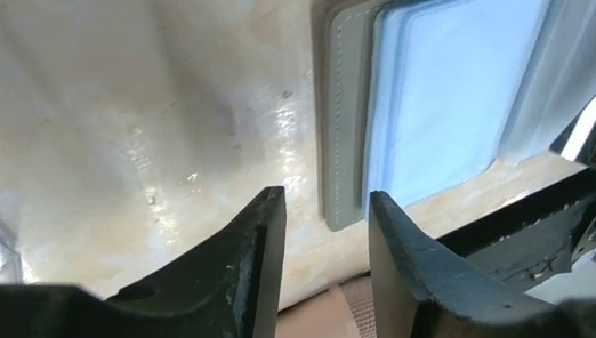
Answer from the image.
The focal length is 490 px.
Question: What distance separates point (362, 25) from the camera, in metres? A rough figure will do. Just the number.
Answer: 0.14

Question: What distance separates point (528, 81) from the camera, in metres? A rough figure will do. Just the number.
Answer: 0.17

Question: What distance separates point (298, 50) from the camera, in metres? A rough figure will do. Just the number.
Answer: 0.14

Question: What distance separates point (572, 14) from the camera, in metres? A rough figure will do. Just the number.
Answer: 0.16

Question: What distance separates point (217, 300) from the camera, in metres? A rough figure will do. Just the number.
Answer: 0.07

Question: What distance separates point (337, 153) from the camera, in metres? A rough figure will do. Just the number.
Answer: 0.17

